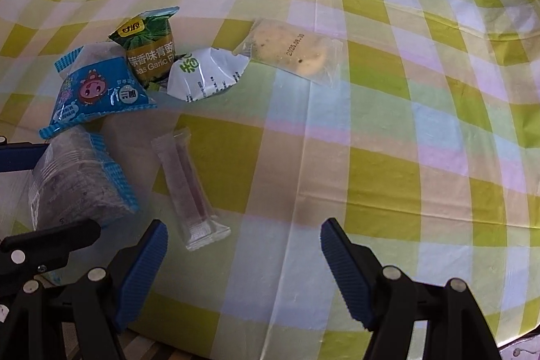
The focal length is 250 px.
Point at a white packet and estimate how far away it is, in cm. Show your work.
Location: (204, 73)
Endpoints: (166, 87), (247, 56)
Size in pixels = √((247 − 166)² + (87 − 56)²) = 87 px
Physical size ≈ 4.7 cm
Depth = focal length × physical size / size in pixels = 250 × 4.7 / 87 = 13.5 cm
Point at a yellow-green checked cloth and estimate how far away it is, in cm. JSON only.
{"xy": [389, 134], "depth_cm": 15.5}
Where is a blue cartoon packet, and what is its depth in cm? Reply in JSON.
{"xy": [94, 90], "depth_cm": 13.2}
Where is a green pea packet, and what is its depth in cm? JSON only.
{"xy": [148, 45], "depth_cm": 15.1}
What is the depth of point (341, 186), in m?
0.14
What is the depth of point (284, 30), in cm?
17.3
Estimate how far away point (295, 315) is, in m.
0.11
